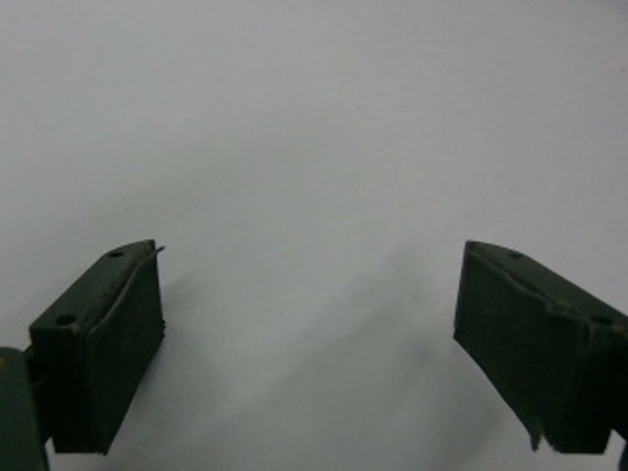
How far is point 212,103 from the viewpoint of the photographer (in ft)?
0.475

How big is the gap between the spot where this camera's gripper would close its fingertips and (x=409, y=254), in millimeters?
32

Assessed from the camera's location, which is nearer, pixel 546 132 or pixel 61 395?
pixel 61 395

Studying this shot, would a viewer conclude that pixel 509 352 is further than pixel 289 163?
No

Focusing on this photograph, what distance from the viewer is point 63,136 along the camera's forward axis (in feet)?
0.406

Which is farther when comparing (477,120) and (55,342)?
(477,120)

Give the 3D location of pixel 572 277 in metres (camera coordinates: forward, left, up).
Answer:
(0.136, -0.078, -0.013)

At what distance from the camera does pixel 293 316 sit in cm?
11.0

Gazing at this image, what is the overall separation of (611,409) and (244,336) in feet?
0.235

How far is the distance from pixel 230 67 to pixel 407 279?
0.100 meters

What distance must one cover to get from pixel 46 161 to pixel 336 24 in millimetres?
131

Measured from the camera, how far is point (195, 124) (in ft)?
0.451

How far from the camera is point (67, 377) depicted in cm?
5.8

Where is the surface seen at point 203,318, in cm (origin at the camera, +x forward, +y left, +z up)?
(10.4, 2.8, -2.1)

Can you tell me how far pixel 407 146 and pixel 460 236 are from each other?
38mm

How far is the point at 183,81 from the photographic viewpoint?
0.147 metres

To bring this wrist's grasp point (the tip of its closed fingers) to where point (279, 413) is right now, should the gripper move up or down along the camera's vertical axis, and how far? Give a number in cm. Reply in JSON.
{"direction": "down", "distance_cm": 3.3}

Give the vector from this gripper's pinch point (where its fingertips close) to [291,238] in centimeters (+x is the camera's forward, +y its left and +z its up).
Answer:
(0.8, 0.6, 0.7)

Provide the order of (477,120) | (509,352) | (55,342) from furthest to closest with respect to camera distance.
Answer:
(477,120), (509,352), (55,342)

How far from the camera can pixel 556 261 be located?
0.138 m

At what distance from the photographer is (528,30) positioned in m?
0.213

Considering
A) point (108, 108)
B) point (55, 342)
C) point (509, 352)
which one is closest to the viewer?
point (55, 342)

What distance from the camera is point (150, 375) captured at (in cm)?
9.5

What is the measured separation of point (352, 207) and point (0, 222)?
98 millimetres

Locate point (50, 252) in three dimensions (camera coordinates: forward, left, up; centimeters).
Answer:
(10.4, 6.8, -0.4)

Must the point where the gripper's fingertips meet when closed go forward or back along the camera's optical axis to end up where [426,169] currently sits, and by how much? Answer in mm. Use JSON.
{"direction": "forward", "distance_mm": 34}
